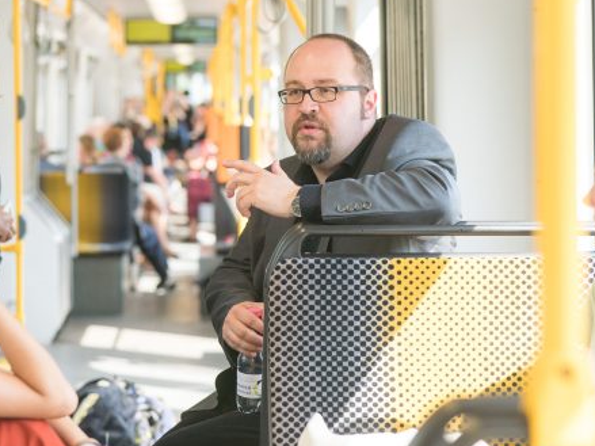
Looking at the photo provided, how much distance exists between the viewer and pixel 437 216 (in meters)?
2.75

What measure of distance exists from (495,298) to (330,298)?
343 millimetres

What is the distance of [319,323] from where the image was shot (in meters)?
2.45

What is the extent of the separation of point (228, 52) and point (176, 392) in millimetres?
6476

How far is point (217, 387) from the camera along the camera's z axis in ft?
11.2

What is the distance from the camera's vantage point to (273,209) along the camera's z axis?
2.67m

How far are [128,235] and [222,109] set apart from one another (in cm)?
365

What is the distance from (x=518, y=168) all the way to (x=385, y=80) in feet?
3.17

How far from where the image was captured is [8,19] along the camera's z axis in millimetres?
9165

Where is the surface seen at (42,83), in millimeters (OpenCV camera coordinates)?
(-3184, -1746, 14997)

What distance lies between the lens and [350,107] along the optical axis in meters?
3.15

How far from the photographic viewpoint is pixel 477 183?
4.20 metres

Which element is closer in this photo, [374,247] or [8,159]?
[374,247]

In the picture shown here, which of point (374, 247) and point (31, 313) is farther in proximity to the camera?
point (31, 313)

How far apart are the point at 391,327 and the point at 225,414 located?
89 centimetres

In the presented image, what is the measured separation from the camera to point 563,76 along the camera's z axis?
107 centimetres

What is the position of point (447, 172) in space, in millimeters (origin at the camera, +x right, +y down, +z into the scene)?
(356, -118, 2878)

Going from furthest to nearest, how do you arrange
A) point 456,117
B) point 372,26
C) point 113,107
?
point 113,107
point 372,26
point 456,117

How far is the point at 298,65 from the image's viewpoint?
319cm

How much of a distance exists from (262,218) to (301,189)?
69 centimetres

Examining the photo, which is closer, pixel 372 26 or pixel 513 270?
pixel 513 270

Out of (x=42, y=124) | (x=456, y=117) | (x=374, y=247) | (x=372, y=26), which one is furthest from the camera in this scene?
(x=42, y=124)

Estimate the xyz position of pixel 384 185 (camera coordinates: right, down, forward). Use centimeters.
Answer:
(19, -8, 269)
